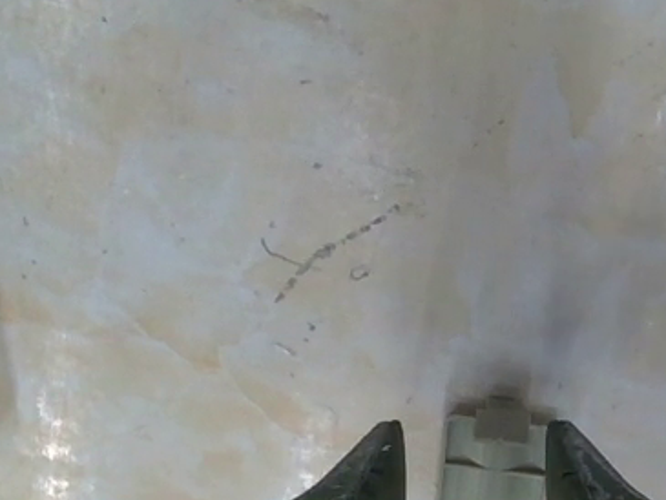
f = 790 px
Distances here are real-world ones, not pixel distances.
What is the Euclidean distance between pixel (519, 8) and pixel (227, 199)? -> Just about 63 mm.
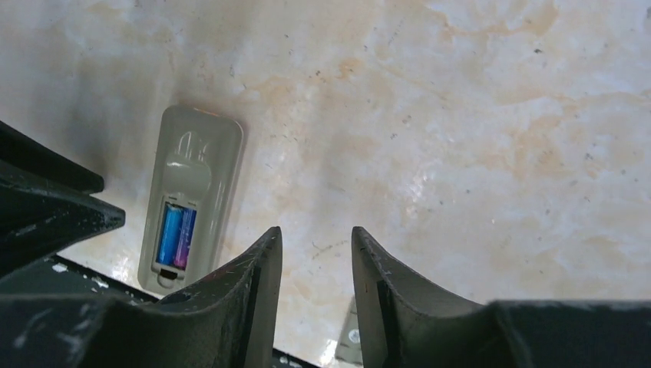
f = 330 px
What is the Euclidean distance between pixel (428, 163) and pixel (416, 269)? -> Just about 75 mm.
